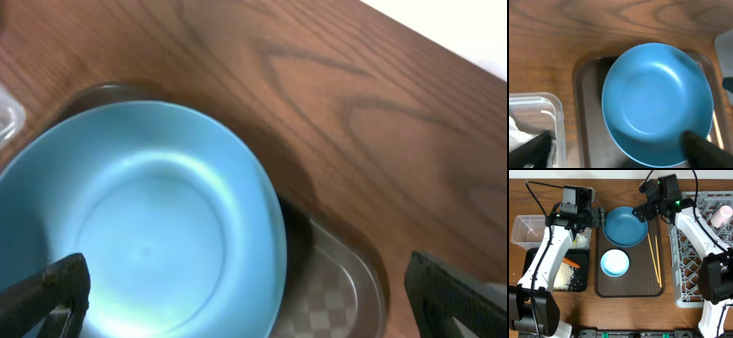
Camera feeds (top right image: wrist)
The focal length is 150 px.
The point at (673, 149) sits 26.3 centimetres from the camera.
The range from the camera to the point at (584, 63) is 27.5 centimetres.
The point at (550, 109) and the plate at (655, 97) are 19.0 centimetres apart.
